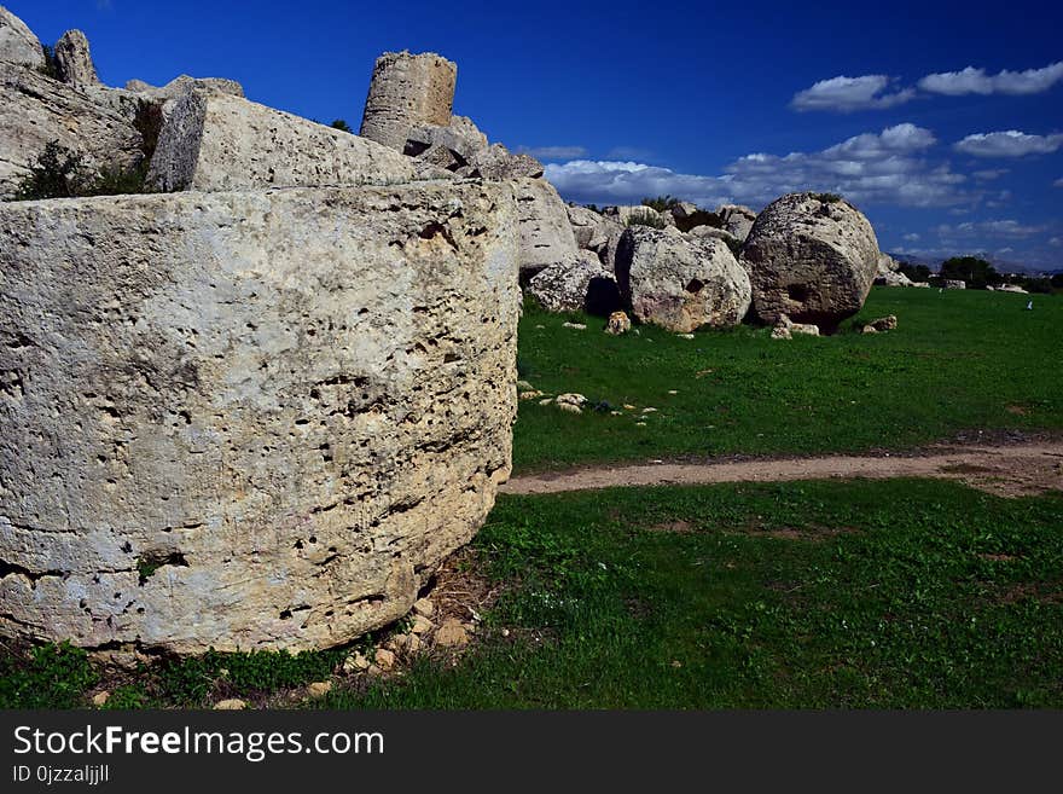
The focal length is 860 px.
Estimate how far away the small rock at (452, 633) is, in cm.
602.3
